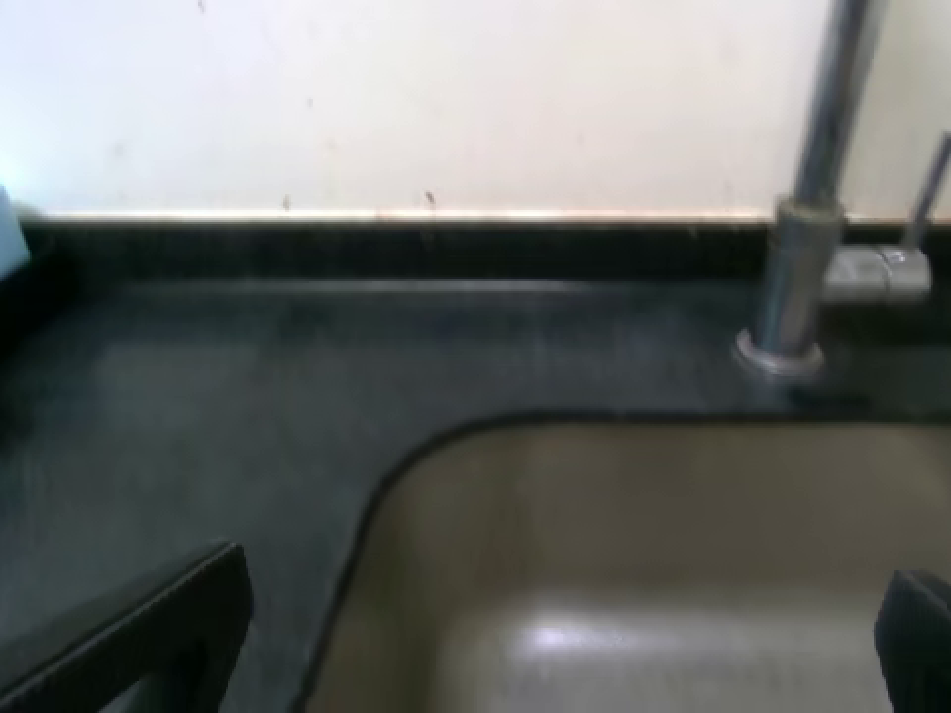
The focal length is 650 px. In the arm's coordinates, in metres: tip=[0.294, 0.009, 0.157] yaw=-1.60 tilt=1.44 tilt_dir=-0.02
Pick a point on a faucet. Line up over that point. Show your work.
Faucet: pixel (819, 274)
Spot straight below the gripper: below the image
Offset right in the image ~ 0.135 m
Offset up in the image ~ 0.271 m
Image right, in the arm's axes = (cos(yaw), sin(yaw)) = (cos(-1.60), sin(-1.60)) = (-0.029, -1.000)
Image up, in the arm's axes = (-sin(yaw), cos(yaw)) = (1.000, -0.029)
Move = offset right * image right + offset up * image up = 0.135 * (-0.029, -1.000) + 0.271 * (1.000, -0.029) = (0.267, -0.143) m
New position = tip + move = (0.294, 0.009) + (0.267, -0.143) = (0.561, -0.134) m
Distance to move = sqrt(0.267**2 + (-0.143)**2) = 0.303 m
Lined up before moving (within 0.02 m)? 0.303 >= 0.02, so no
